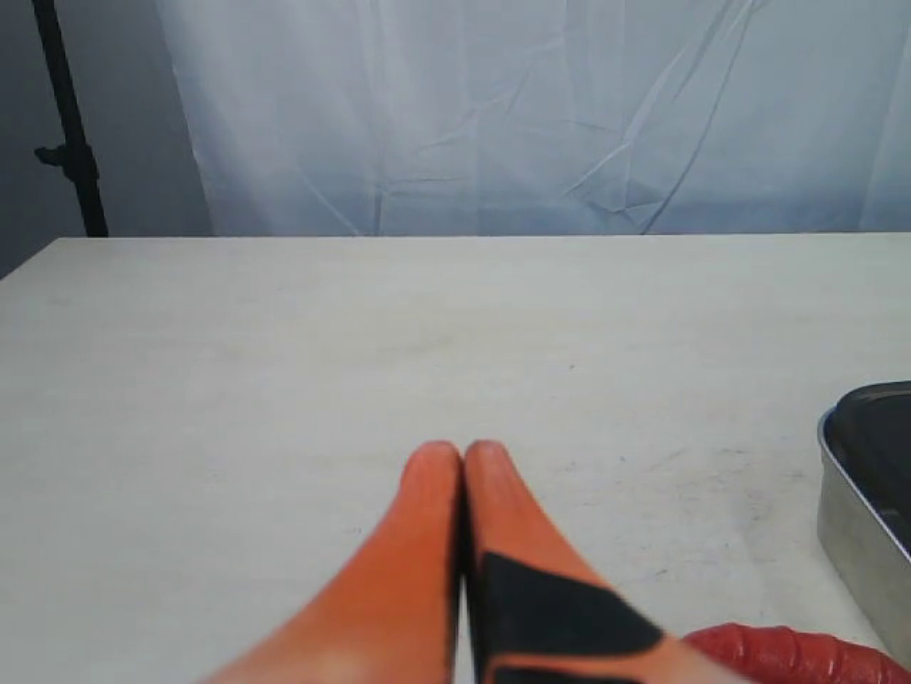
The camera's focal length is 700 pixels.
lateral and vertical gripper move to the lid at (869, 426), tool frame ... right 7.2 inches, down 3.4 inches
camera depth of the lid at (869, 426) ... 12.4 inches
